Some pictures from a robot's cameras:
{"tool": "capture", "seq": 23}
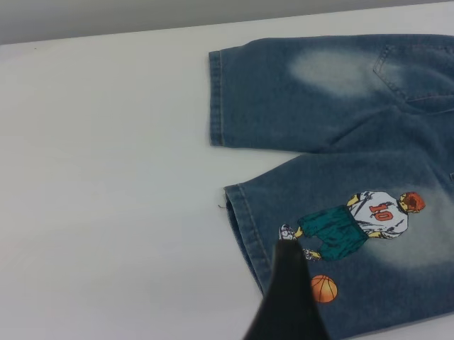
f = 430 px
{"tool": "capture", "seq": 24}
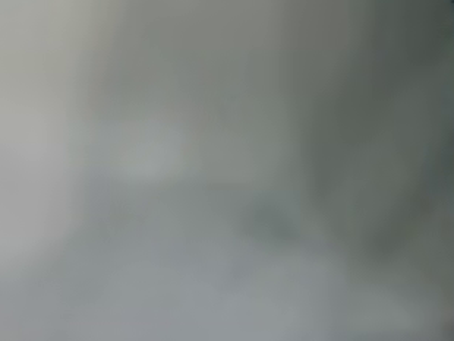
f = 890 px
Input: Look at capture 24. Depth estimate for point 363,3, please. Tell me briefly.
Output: Looking through the camera, point 363,3 is about 12.5 cm away.
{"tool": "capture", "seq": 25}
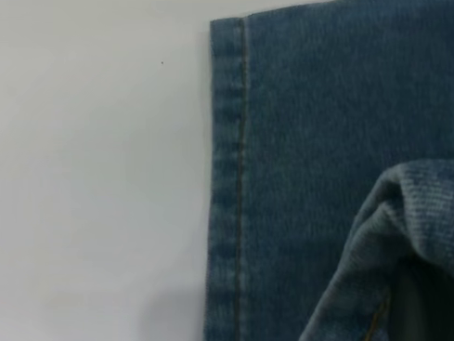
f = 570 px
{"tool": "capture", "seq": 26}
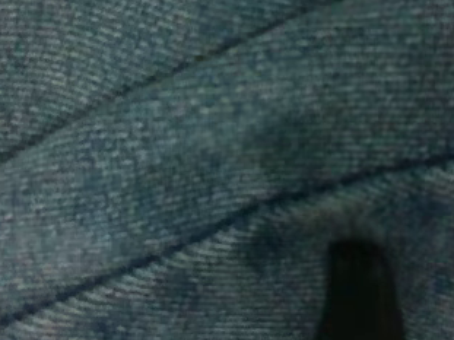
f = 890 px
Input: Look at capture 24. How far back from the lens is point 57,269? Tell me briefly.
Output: Looking through the camera, point 57,269 is about 13.4 cm away.
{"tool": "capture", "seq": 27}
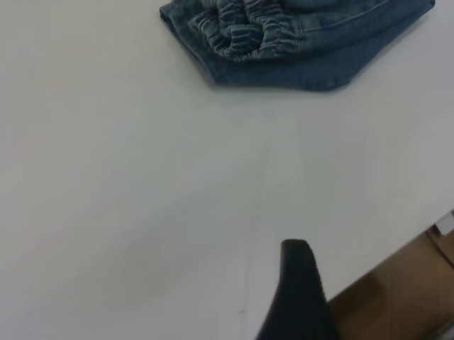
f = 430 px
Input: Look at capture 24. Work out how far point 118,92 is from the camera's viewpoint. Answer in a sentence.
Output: From where the picture was taken, point 118,92 is about 12.5 cm away.
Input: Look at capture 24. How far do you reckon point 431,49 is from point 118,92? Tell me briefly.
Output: The distance separating point 431,49 and point 118,92 is roughly 4.5 cm.
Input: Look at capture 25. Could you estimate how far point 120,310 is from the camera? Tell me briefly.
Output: Point 120,310 sits 23.6 cm from the camera.
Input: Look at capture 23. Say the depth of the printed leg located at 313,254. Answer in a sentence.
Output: The camera is separated from the printed leg located at 313,254 by 45.9 cm.
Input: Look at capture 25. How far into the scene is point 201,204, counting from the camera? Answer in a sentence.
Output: Relative to the camera, point 201,204 sits at a depth of 25.1 cm.
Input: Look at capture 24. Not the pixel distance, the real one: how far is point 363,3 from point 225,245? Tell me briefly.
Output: The 3D distance between point 363,3 and point 225,245 comes to 4.0 cm.
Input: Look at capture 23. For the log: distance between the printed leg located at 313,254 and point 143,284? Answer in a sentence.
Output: distance from the printed leg located at 313,254 to point 143,284 is roughly 17.8 cm
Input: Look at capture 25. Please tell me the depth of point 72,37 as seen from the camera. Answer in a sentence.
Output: The distance from the camera to point 72,37 comes out to 28.0 cm.
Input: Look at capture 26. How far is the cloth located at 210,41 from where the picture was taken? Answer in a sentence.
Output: The distance between the lens and the cloth located at 210,41 is 11.5 cm.
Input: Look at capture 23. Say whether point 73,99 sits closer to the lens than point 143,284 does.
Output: No
